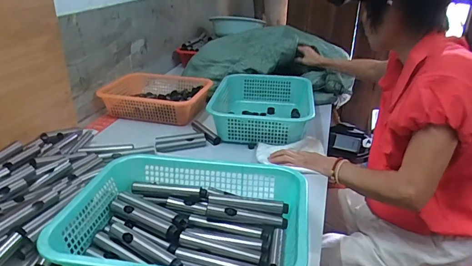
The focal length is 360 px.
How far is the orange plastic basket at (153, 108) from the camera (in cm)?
126.0
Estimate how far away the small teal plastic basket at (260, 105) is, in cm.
117.0
